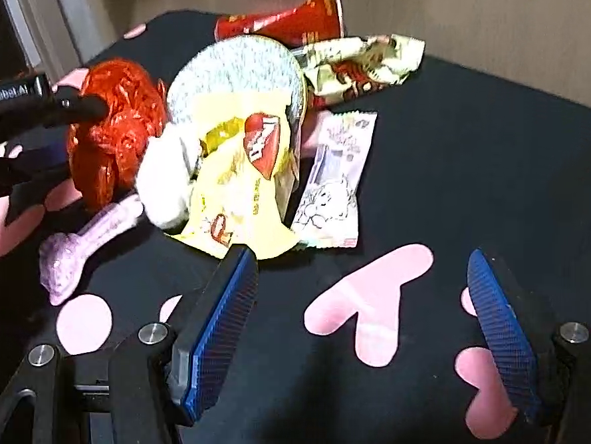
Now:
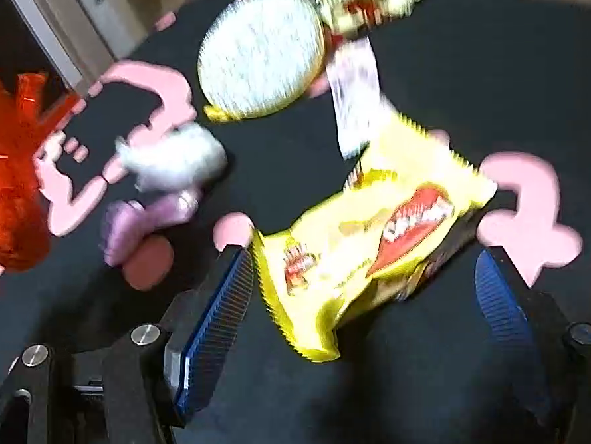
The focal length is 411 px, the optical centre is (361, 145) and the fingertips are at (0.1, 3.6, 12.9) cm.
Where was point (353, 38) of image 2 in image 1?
[337, 103]
